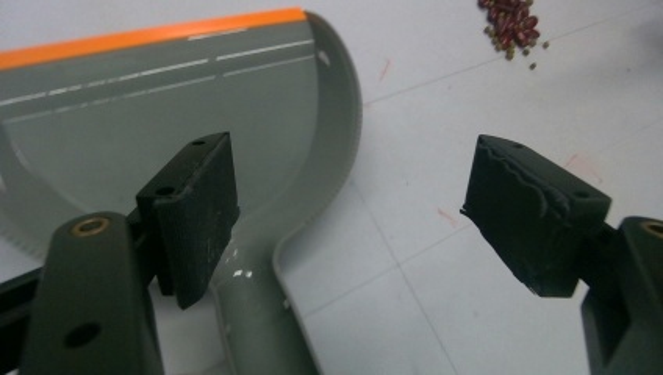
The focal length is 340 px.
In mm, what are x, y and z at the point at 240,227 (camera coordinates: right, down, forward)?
(-45, 19, 166)

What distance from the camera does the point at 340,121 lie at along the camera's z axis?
7.73 inches

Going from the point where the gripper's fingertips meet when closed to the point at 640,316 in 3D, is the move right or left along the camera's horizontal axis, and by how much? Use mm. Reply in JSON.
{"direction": "right", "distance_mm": 48}

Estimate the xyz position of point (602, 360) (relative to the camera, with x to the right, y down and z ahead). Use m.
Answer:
(0.053, 0.033, 0.065)

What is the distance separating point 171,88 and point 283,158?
0.073 meters

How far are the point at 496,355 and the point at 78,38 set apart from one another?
10.86 inches

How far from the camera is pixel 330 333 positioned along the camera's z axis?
0.521 feet

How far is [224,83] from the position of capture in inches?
7.59

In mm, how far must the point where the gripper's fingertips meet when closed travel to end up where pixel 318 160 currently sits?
81

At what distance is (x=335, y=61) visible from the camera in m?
0.209

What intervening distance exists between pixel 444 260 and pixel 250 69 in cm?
15.5

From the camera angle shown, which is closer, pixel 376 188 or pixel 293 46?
pixel 376 188

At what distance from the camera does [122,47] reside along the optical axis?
0.609 ft

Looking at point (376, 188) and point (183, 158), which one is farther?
point (376, 188)

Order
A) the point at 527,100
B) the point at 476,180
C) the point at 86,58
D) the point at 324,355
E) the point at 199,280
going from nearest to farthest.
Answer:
the point at 199,280
the point at 476,180
the point at 324,355
the point at 86,58
the point at 527,100

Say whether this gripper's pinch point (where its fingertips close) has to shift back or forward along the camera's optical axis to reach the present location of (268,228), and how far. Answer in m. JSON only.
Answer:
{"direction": "forward", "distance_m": 0.055}

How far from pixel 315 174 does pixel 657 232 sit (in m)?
0.138

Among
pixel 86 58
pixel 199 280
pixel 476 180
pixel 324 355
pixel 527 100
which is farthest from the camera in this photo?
pixel 527 100

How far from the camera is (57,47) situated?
0.178m

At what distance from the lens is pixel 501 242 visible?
0.093 m

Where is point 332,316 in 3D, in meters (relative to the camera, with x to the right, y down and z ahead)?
(0.000, 0.061, 0.162)

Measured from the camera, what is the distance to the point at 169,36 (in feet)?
0.639

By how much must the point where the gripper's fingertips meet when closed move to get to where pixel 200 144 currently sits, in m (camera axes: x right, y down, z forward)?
(-0.043, -0.008, -0.009)

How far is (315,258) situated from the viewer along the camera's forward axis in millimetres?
170

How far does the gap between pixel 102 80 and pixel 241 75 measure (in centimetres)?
7.2

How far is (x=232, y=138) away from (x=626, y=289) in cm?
16.8
